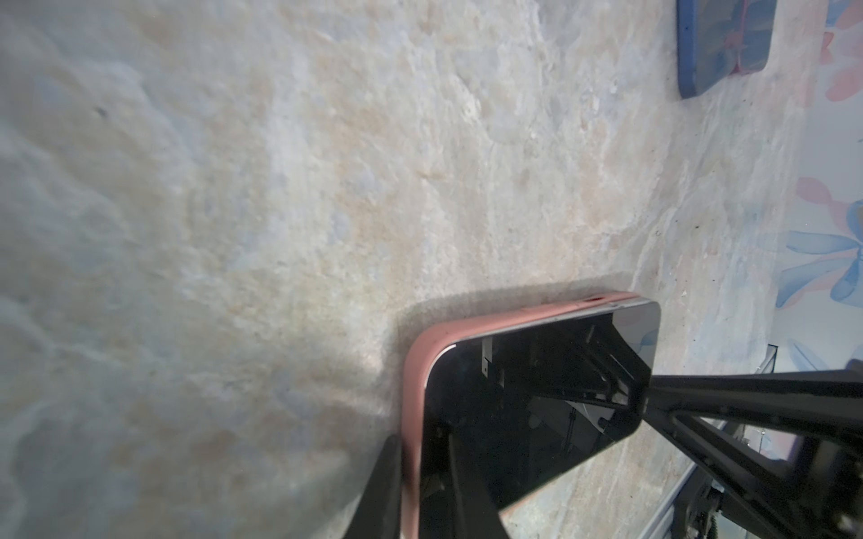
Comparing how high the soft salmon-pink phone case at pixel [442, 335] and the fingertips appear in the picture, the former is higher.
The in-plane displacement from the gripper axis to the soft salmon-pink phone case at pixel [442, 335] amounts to 0.6 cm right and 3.2 cm up.
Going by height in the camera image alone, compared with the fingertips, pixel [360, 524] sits lower.
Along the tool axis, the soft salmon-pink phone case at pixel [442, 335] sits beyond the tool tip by 1.2 cm.
